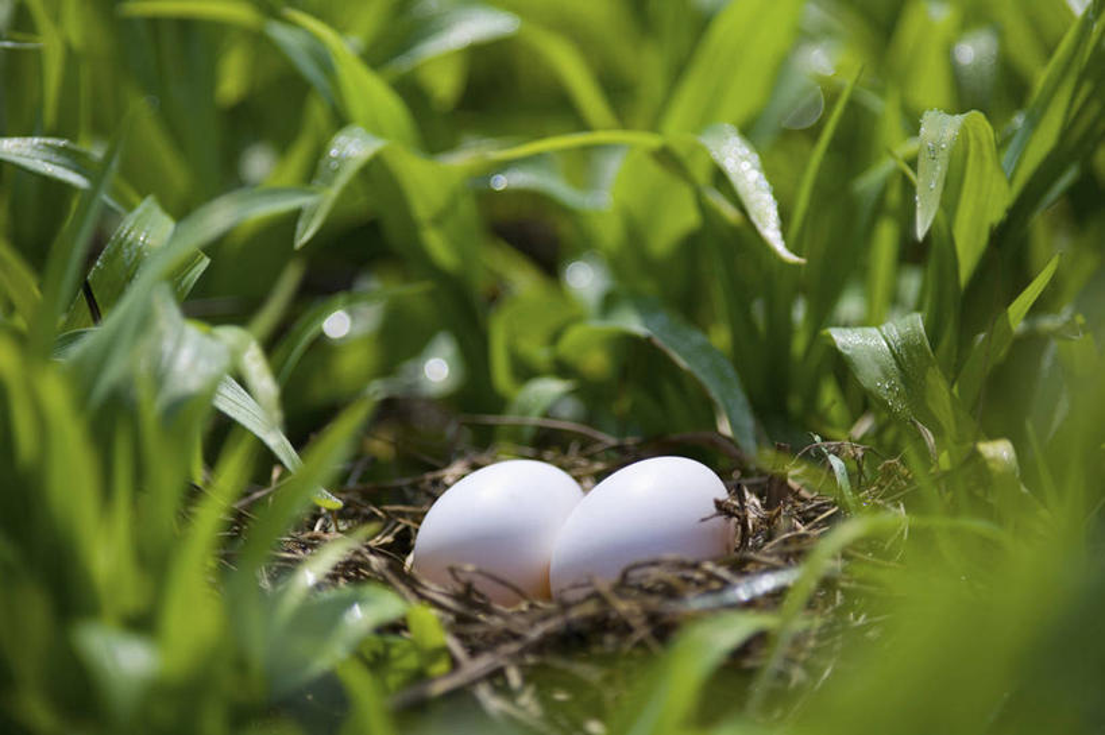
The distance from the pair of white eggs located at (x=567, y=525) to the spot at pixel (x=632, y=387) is 10.4 cm.
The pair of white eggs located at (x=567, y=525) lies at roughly 32.9 cm from the camera.
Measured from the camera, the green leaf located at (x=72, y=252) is 28.3 cm away.
